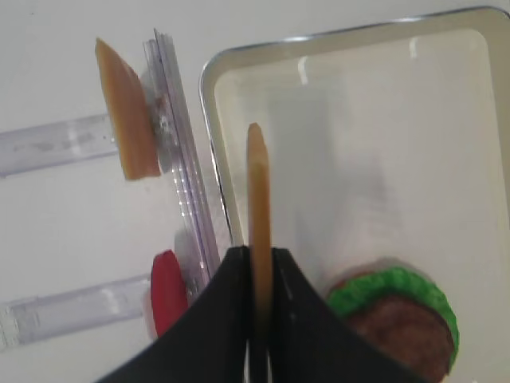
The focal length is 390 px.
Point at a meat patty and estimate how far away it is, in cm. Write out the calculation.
Location: (408, 331)
Edge pixels: (369, 306), (450, 358)
Apparent size = √((450 − 369)² + (358 − 306)²) = 96 px
Real size ≈ 7.5 cm
Distance = focal length × real size / apparent size = 390 × 7.5 / 96 = 30.5 cm
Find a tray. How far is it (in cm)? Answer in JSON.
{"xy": [383, 119], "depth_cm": 33.0}
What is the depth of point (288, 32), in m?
0.316
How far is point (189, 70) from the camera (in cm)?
31.4
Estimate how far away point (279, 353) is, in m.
0.088
